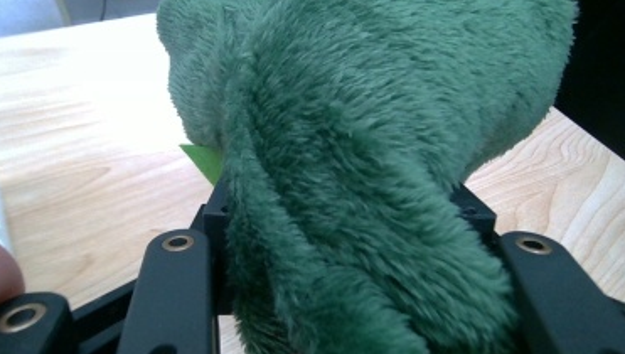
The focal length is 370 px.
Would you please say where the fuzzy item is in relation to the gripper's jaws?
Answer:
Between the gripper's jaws
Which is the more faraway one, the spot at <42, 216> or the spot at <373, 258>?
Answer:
When the spot at <42, 216> and the spot at <373, 258> are compared by camera distance, the farther is the spot at <42, 216>.
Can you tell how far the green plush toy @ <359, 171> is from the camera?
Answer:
The green plush toy @ <359, 171> has a depth from the camera of 6.5 cm.
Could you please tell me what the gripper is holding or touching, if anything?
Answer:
The gripper appears to be holding a fuzzy green item, which looks like a plush toy, between its jaws.
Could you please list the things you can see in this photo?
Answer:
I can see a fuzzy green object, a black gripper, a light wooden surface, a bit of something bright green, and what looks like a fingertip at the left edge.
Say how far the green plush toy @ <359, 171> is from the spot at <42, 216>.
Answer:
In the real scene, the green plush toy @ <359, 171> and the spot at <42, 216> are separated by 23.2 cm, point to point.
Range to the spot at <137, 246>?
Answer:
The camera is separated from the spot at <137, 246> by 21.5 cm.
